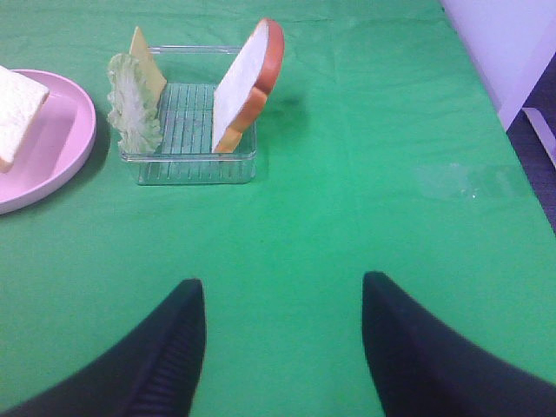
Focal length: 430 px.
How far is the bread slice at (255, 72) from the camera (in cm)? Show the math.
Real span ≈ 13.7 cm
Edge pixels: (212, 141), (282, 31)
Span in pixels = √((282 - 212)² + (141 - 31)²) = 130 px
Distance from the camera = focal length × real span / span in pixels = 430 × 13.7 / 130 = 45.3 cm
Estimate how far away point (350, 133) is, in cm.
52.3
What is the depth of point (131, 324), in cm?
35.8
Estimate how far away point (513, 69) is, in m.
0.57
